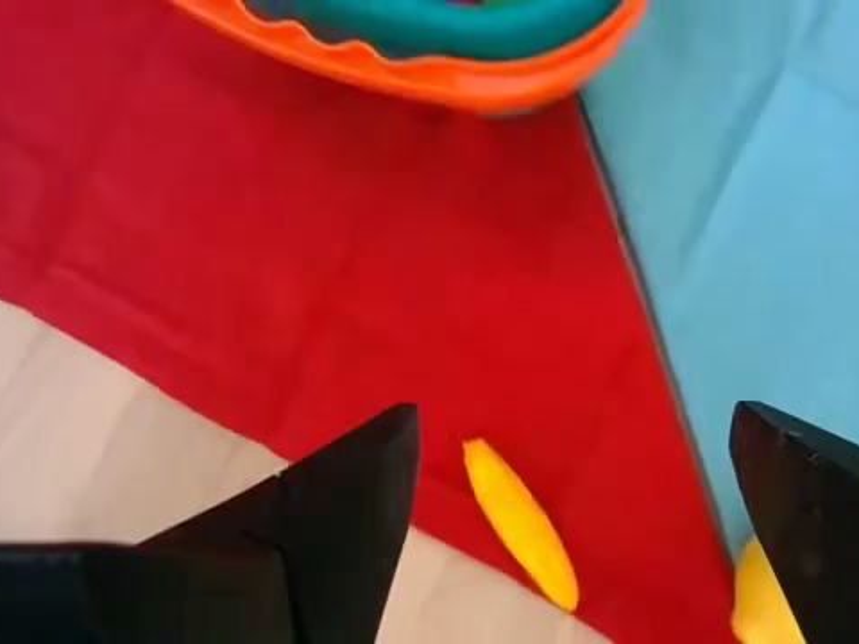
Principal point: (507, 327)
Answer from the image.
quick one: x, y, z of the long yellow toy banana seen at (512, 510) from the camera in mm? axes x right, y down, z forward.
(2, 65, 208)
